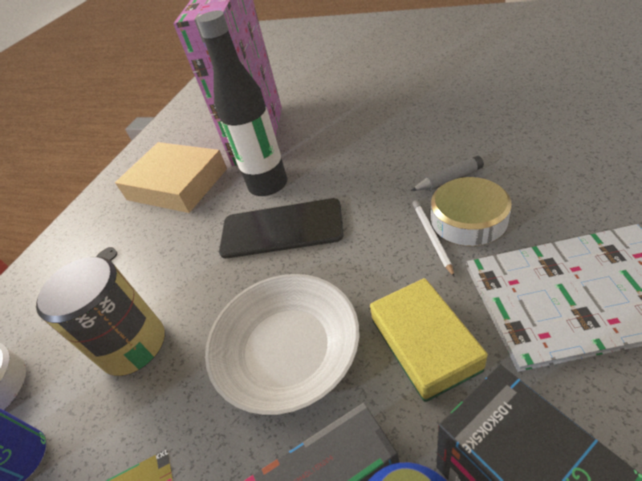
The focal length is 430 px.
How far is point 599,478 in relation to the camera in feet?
0.766

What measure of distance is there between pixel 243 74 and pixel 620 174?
46.1 cm

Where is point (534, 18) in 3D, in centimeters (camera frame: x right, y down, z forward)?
(41.5, -43.2, 83.0)

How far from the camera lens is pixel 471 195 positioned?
481 millimetres

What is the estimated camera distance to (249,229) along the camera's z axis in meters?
0.548

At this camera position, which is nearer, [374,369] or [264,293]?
[374,369]

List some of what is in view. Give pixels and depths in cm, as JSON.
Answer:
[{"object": "marker", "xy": [450, 174], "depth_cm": 54.1}, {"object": "box", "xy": [172, 176], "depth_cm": 61.2}, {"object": "bottle", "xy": [242, 111], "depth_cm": 50.8}, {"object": "phone", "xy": [282, 228], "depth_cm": 53.8}]

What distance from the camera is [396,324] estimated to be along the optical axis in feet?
1.282

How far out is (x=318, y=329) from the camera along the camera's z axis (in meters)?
0.433

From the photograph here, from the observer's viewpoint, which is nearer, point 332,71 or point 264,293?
point 264,293

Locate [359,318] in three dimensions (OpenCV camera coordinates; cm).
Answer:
(3.9, 8.0, 43.8)

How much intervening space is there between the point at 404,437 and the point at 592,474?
0.147 metres

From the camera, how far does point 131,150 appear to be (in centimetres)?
76.0

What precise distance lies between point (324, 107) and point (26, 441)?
60.7cm

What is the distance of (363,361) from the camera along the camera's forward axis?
405 millimetres

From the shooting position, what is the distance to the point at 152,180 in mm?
615

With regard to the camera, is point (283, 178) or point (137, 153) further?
point (137, 153)

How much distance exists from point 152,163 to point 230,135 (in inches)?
7.14
